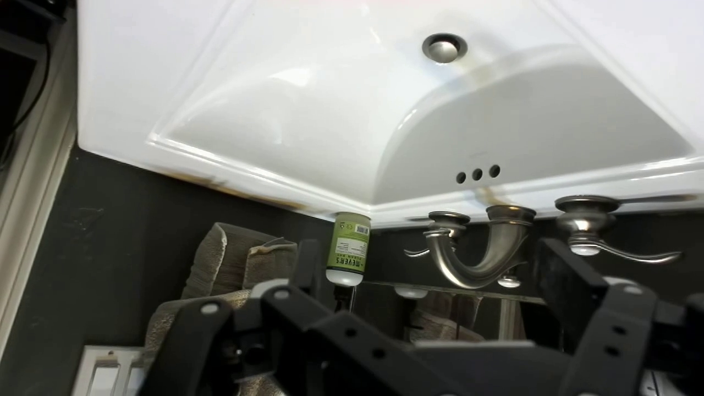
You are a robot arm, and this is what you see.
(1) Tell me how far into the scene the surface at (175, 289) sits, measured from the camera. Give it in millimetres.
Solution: 646 mm
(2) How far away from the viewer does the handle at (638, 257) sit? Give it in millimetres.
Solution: 422 mm
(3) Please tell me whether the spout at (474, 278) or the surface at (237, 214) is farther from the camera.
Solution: the surface at (237, 214)
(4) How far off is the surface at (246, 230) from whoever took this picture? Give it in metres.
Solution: 0.688 m
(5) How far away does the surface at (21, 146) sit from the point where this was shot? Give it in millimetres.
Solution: 554 mm
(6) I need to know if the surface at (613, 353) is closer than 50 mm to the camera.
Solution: no
